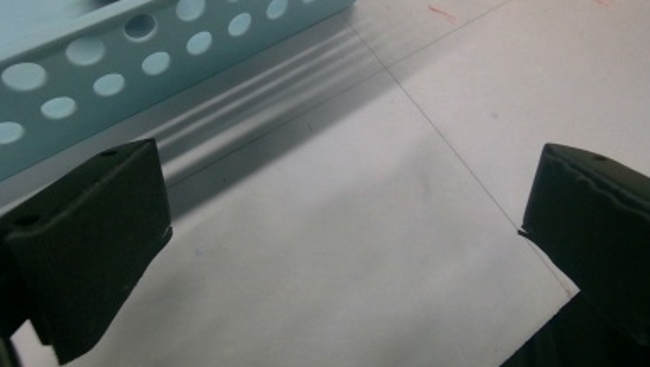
<question>How far off is the blue basket located at [90, 78] from whoever took this picture? In cm, please. Just the number.</question>
<answer>9.9</answer>
<question>Which is at less depth: the surface at [38, 356] or the surface at [254, 53]?</question>
<answer>surface at [38, 356]</answer>
<question>Is the surface at [371, 202] nearer the camera than the surface at [542, 124] is?</question>
<answer>yes</answer>
<question>how far away is the blue basket located at [90, 78] from the surface at [610, 58]
In cm, please. Just the number.</question>
<answer>20.6</answer>
<question>distance camera the surface at [596, 149]
In cm, please. Just the number.</question>
<answer>14.9</answer>
<question>Estimate depth: the surface at [610, 58]. In cm, please. Just the number.</question>
<answer>16.7</answer>
<question>Between the surface at [371, 202] and the surface at [38, 356], what's the distance? In cm, please. Just the number.</question>
<answer>10.4</answer>
